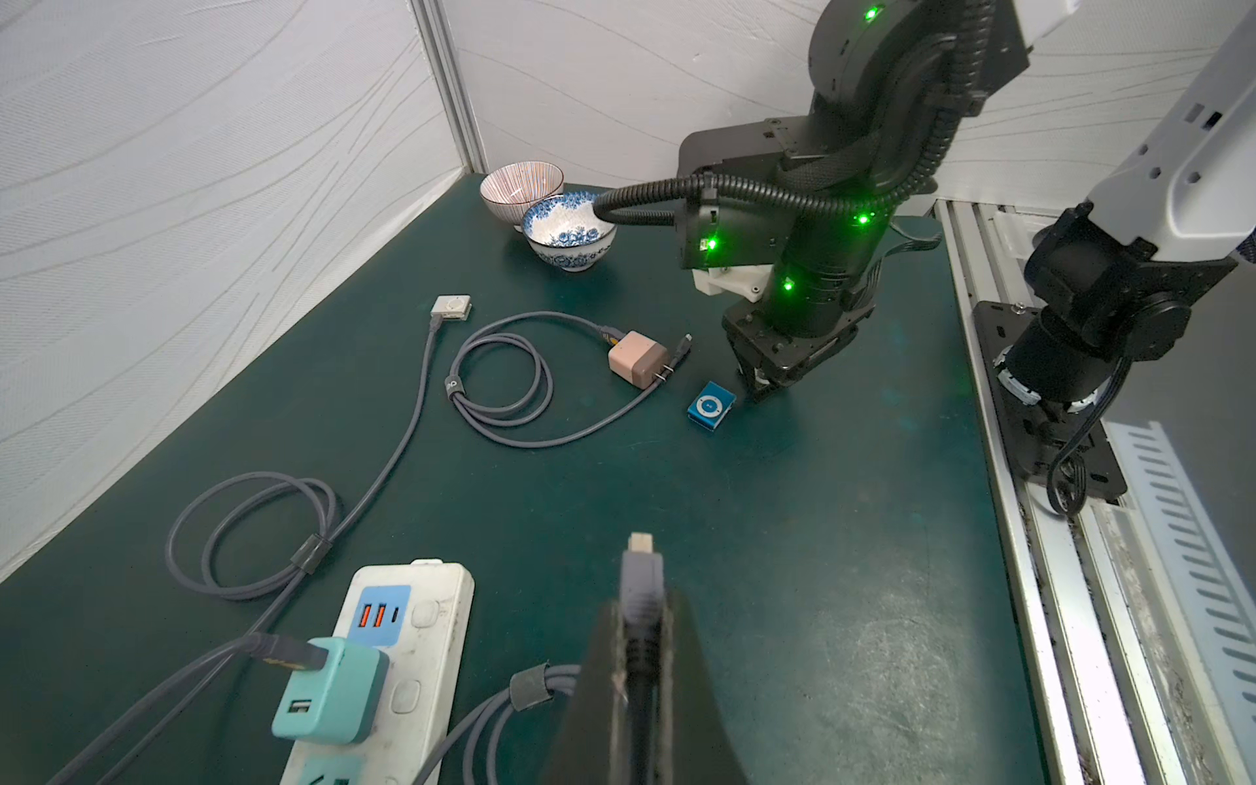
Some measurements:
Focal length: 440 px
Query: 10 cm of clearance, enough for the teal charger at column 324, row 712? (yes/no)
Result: yes
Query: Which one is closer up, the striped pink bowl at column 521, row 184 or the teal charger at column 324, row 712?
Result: the teal charger
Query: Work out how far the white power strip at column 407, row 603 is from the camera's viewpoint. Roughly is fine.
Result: about 11 in
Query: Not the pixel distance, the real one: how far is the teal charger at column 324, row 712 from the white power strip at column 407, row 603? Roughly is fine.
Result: about 3 in
